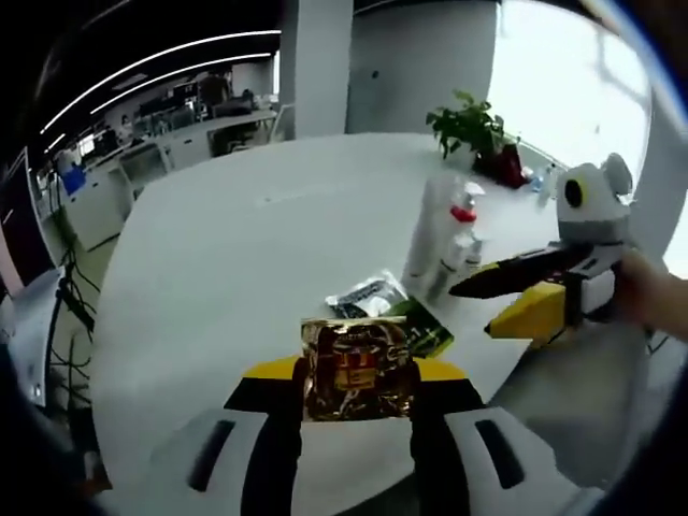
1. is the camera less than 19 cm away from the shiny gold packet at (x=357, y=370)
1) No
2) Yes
2)
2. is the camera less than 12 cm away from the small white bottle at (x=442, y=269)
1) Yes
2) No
2)
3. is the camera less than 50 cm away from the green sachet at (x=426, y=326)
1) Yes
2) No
1)
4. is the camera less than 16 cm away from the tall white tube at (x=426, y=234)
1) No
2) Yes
1)
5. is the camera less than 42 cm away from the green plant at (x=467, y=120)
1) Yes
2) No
2)
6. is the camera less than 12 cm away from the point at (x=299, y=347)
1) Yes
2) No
2)
